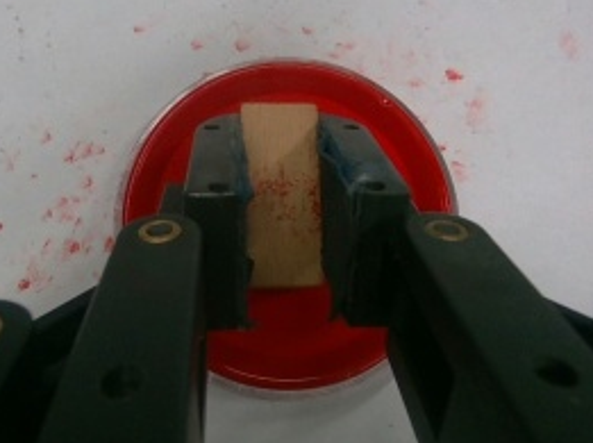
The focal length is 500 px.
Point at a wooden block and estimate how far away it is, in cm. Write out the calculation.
Location: (282, 216)
Edges: (278, 104), (286, 288)
Span in pixels = √((286 - 278)² + (288 - 104)²) = 184 px
Physical span ≈ 3.8 cm
Distance = focal length × physical span / span in pixels = 500 × 3.8 / 184 = 10.3 cm
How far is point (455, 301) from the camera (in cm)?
6.4
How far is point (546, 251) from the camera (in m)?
0.124
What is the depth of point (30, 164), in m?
0.129
